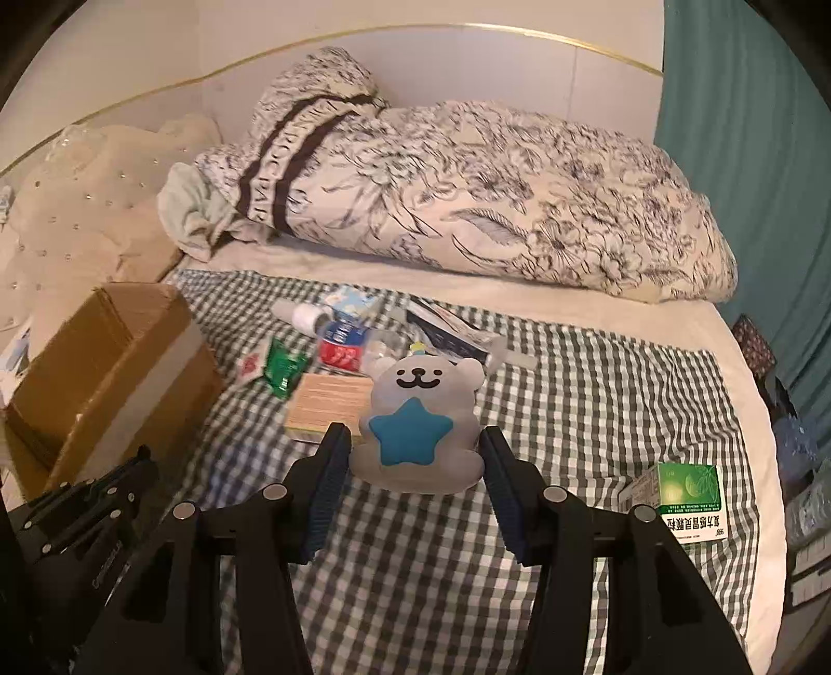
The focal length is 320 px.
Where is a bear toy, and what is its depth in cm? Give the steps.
Pixel: (419, 427)
Endpoints: (361, 418), (479, 428)
Size in pixels = √((479 - 361)² + (428 - 418)²) = 118 px
Actual size ≈ 4.4 cm
Depth = focal length · actual size / size in pixels = 320 · 4.4 / 118 = 11.9 cm
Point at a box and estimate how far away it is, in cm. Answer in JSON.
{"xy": [151, 385], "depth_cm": 22.6}
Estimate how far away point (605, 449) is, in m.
0.295
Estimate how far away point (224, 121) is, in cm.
111.9
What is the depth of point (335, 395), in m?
0.320
